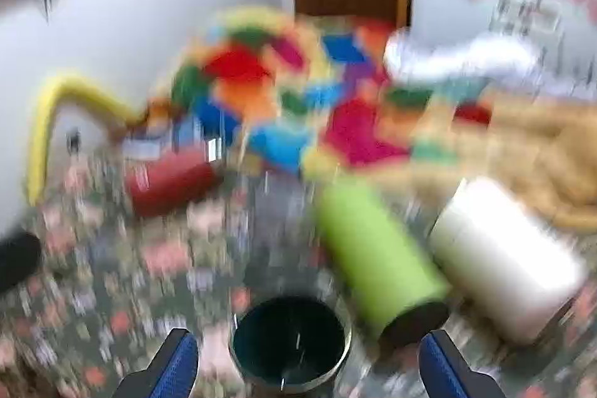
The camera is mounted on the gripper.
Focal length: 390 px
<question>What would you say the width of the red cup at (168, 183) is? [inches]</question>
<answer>2.6 inches</answer>
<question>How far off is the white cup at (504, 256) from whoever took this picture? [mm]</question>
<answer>275 millimetres</answer>
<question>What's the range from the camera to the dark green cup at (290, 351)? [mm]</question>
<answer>271 millimetres</answer>
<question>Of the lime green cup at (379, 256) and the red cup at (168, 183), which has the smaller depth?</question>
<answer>The lime green cup</answer>
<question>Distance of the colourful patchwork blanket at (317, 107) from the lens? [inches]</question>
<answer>33.2 inches</answer>
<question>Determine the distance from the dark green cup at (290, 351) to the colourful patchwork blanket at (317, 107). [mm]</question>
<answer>687 millimetres</answer>
